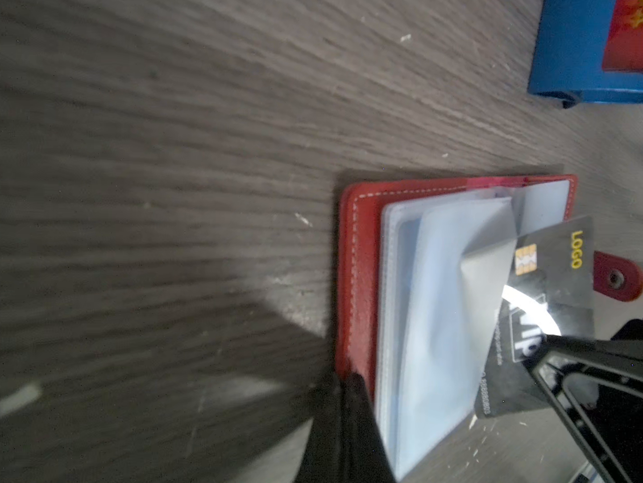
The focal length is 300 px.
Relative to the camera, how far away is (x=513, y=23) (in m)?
0.105

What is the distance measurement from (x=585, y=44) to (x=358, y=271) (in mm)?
123

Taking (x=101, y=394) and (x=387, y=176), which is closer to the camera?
(x=101, y=394)

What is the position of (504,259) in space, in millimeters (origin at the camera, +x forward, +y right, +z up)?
(112, 70, -6)

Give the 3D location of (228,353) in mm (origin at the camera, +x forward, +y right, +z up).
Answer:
(76, -22, -25)

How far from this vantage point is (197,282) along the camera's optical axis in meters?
0.067

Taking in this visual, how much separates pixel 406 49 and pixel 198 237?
0.072 m

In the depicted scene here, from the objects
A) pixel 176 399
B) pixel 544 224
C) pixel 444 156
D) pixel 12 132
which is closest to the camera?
pixel 12 132

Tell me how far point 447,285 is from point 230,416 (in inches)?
2.95

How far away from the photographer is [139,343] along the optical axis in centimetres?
6.4

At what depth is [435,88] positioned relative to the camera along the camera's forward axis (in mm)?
90

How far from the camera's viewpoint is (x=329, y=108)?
73 mm

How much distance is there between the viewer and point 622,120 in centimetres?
20.0

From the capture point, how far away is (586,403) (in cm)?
12.2

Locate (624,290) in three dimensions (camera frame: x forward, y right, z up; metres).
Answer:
(0.147, 0.156, -0.023)

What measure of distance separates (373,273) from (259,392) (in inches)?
1.72

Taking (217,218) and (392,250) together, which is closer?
(217,218)

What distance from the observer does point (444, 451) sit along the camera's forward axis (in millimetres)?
157

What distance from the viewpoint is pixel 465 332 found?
0.112m

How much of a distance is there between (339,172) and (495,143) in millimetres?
78

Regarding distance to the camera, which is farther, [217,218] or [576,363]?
[576,363]

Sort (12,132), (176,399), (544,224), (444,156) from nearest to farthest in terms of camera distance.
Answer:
(12,132), (176,399), (444,156), (544,224)
